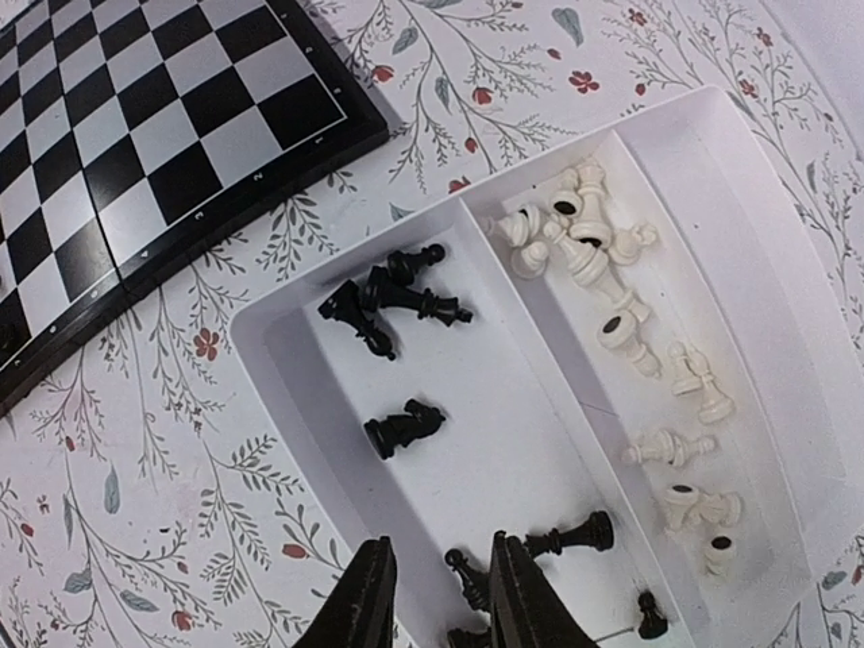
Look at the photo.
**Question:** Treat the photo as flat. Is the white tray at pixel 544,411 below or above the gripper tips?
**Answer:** The white tray at pixel 544,411 appears above the gripper tips in the photo.

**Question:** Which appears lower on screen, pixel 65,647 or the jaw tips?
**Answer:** In the picture, pixel 65,647 appears lower than the jaw tips.

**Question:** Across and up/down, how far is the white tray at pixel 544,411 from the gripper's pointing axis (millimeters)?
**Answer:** It's 47 millimeters to the right and 31 millimeters down.

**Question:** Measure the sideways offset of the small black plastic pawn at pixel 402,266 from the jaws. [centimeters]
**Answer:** Something like 1.4 centimeters to the left.

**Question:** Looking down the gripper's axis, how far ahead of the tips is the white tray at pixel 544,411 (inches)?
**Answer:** 3.8 inches from the fingertips.

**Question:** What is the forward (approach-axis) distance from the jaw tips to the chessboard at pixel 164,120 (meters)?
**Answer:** Roughly 0.149 meters ahead of the tips.

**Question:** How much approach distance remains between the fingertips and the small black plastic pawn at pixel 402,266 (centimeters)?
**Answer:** That'd be 11.9 centimeters.

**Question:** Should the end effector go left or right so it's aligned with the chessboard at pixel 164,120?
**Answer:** For the chessboard at pixel 164,120, it's left.

